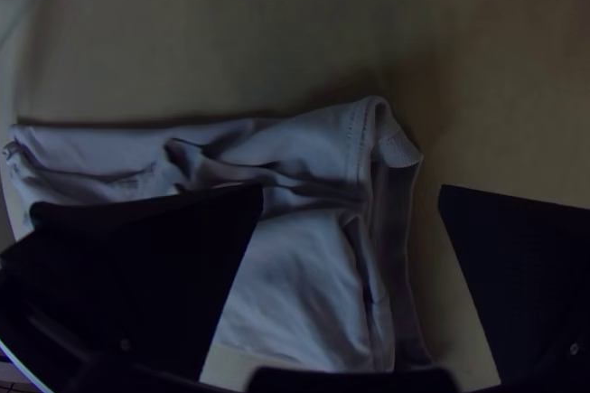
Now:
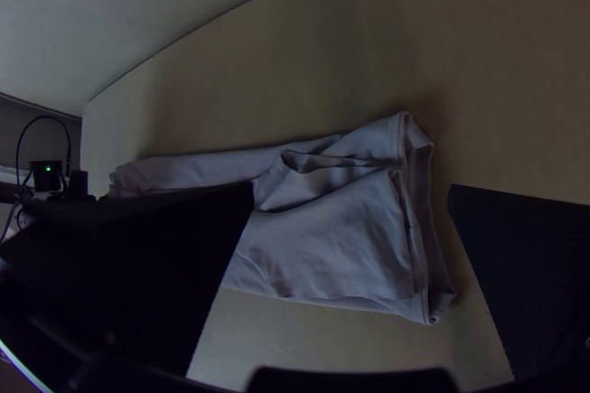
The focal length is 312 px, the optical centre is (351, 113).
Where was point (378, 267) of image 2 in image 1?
[320, 346]
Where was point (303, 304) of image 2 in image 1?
[224, 344]
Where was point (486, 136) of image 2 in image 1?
[515, 149]
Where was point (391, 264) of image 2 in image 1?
[341, 344]
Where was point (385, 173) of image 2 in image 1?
[331, 215]
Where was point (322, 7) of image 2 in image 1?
out of view
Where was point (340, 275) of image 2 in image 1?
[265, 335]
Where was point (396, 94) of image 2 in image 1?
[359, 51]
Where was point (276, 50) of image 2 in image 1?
out of view
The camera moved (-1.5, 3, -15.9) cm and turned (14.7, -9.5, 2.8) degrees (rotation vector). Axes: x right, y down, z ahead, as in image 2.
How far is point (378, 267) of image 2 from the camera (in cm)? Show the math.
Match in image 1: (320, 346)
Lens distortion: too large to triangulate
Estimated depth ≈ 26.9 cm
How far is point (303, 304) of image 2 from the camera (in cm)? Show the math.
Match in image 1: (224, 344)
Lens distortion: too large to triangulate
Estimated depth ≈ 31.7 cm
